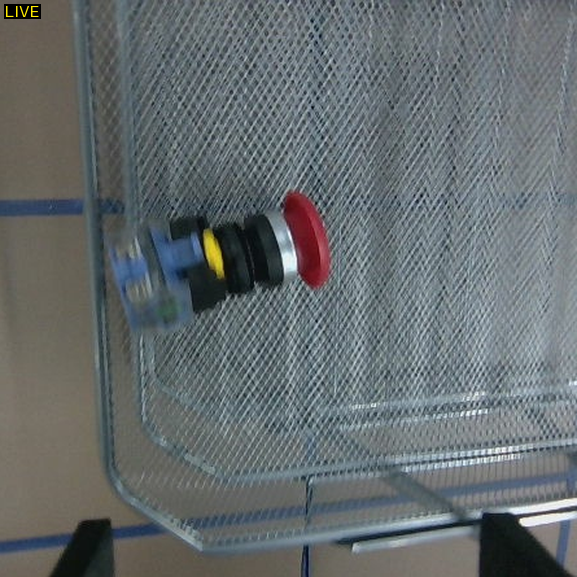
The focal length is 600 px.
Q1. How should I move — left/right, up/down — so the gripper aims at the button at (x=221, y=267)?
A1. Left 1.1 inches, up 2.4 inches

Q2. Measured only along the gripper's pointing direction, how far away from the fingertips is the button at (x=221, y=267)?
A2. 7.3 inches

